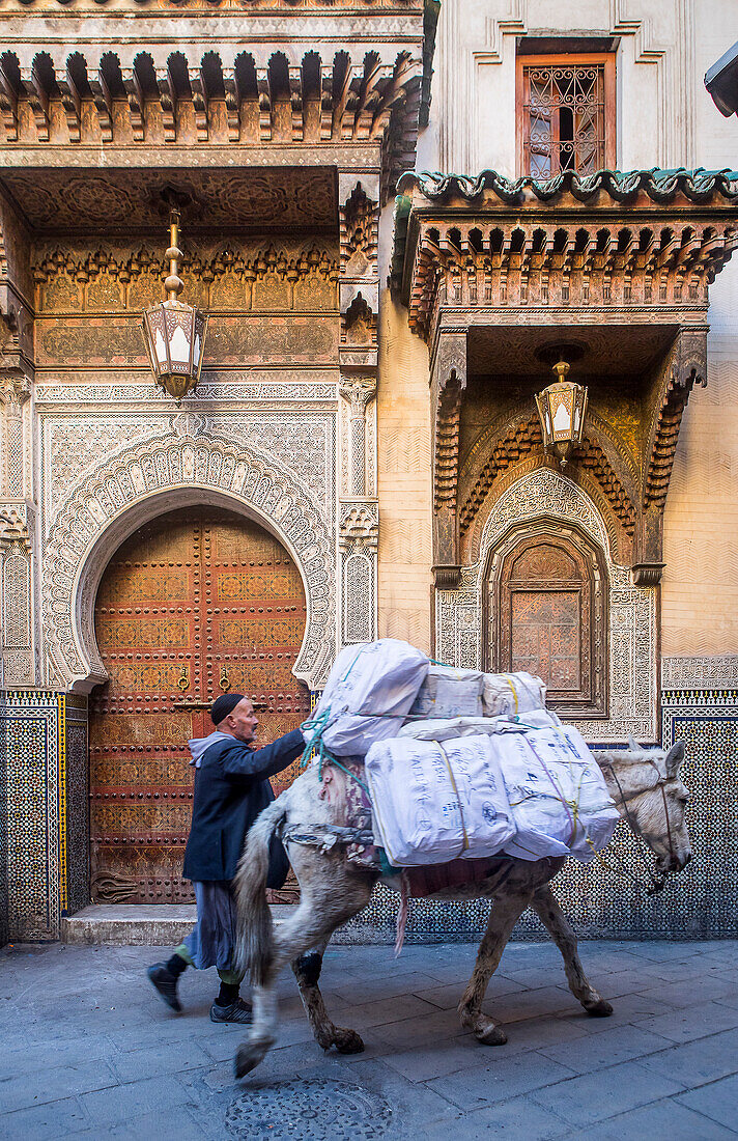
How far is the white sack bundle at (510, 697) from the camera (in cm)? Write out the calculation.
Opposite edges: (482, 694), (545, 694)
Actual size ≈ 27.6 cm
Size in pixels = 545 - 482 = 63 px
Focal length ≈ 840 px
Depth = focal length * actual size / size in pixels = 840 * 27.6 / 63 = 368.0 cm
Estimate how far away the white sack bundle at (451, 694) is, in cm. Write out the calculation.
Opposite edges: (409, 710), (482, 710)
Actual size ≈ 31.0 cm
Size in pixels = 482 - 409 = 73 px
Depth = focal length * actual size / size in pixels = 840 * 31.0 / 73 = 356.7 cm
